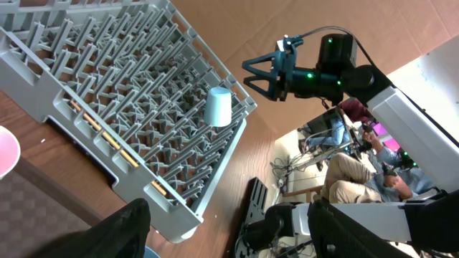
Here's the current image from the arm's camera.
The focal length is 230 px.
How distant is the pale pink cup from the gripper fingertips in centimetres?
30.2 cm
